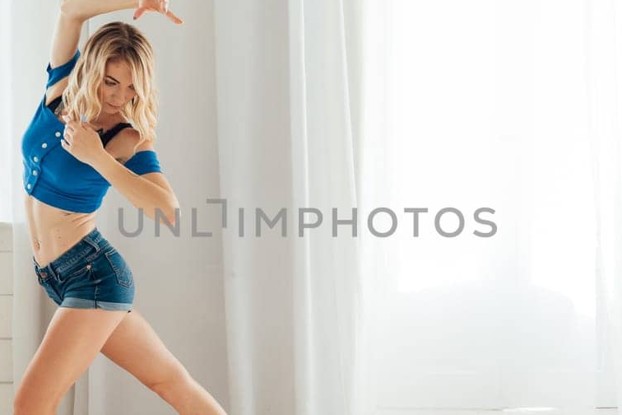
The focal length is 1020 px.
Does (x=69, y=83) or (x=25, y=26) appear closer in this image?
(x=69, y=83)

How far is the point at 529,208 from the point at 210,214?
1041 millimetres

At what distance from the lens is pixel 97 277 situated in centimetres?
250

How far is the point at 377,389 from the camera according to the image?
3.29m

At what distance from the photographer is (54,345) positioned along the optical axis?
2.52 meters

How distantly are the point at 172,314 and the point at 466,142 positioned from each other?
42.5 inches

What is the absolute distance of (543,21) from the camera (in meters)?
3.26

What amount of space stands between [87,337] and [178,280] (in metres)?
0.57

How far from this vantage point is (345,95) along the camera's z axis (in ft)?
9.67

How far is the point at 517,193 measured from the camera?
3.30 m

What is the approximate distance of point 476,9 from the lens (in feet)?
10.7

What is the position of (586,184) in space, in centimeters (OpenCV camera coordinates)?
(89, -8, 332)

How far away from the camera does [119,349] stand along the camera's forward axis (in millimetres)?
2606

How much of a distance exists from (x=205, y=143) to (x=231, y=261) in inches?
14.1

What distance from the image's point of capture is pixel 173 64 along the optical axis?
2.98 metres

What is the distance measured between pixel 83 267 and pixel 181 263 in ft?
1.87

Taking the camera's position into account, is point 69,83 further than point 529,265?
No

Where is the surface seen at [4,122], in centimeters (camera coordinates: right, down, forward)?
(-87, -24, 292)

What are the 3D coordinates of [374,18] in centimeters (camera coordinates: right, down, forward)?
(19, -56, 305)

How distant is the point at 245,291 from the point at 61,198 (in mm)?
702

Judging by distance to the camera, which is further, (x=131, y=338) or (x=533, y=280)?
(x=533, y=280)
